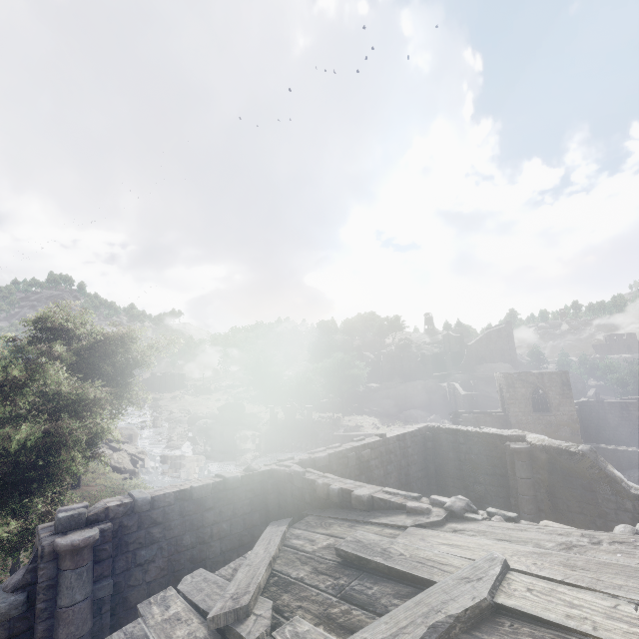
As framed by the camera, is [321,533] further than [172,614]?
Yes

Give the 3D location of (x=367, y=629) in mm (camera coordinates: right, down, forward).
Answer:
(595, 3807, 3924)

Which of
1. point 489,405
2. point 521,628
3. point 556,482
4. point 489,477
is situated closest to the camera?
point 521,628

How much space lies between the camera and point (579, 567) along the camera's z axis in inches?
160

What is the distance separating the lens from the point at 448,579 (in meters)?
4.34

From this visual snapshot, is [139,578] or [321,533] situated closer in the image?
[321,533]

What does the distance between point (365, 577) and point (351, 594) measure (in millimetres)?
416

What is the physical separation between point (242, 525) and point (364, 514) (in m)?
4.42

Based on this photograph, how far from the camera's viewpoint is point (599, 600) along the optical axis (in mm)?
3510

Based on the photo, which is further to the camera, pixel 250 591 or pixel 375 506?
pixel 375 506

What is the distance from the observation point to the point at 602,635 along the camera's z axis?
10.2 ft

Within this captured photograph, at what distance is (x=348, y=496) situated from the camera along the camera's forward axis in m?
8.30

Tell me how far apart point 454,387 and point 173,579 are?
57.2 meters

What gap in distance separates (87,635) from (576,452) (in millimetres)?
16026

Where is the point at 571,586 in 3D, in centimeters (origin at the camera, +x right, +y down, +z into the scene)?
(302, 320, 383)

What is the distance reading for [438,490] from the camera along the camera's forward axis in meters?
16.3

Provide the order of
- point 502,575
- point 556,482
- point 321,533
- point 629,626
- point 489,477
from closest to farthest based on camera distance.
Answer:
point 629,626
point 502,575
point 321,533
point 556,482
point 489,477

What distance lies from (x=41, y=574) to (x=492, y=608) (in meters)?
8.50

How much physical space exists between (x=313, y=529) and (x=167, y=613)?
327 cm

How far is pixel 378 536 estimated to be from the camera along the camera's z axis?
19.7ft

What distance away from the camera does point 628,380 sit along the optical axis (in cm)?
6322

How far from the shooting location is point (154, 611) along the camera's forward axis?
6.11 metres

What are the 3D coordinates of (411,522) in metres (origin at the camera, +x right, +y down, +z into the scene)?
(1.87, 4.11, 6.47)
